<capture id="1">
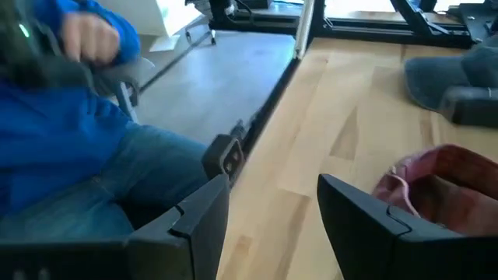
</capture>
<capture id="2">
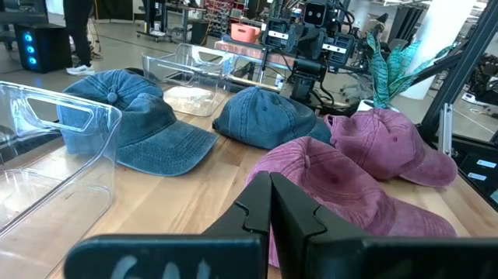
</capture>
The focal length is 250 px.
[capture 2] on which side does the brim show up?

left

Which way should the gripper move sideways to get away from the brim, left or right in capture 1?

left

